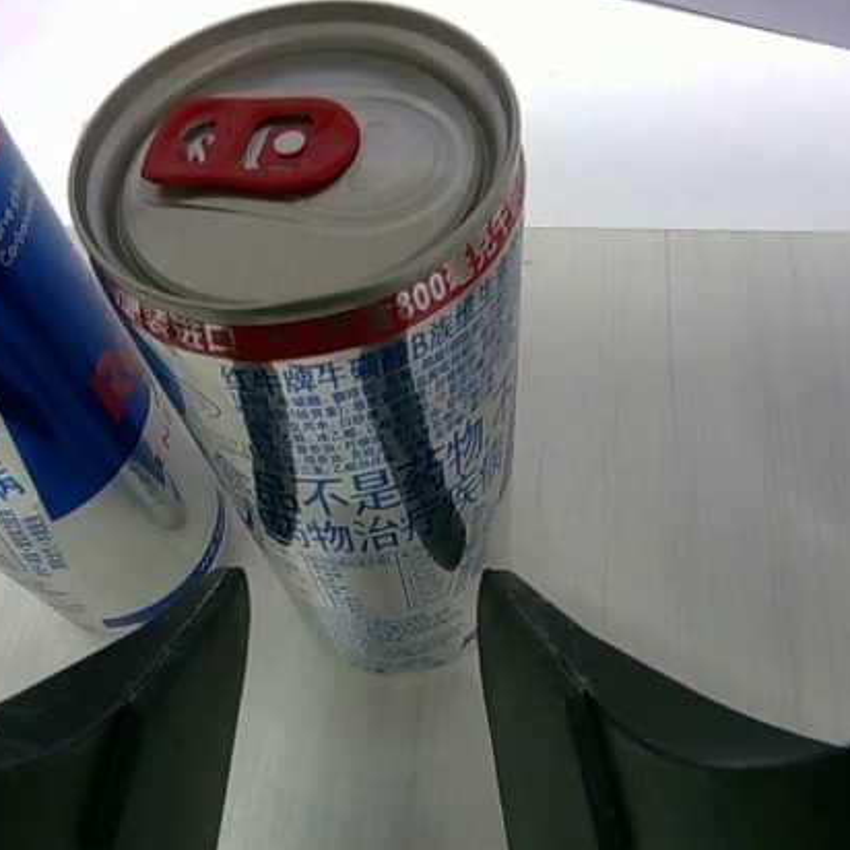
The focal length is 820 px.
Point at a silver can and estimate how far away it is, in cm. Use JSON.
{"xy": [296, 190], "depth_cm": 8.7}
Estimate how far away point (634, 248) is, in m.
0.24
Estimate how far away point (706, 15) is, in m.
0.40
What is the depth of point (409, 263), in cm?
8.0
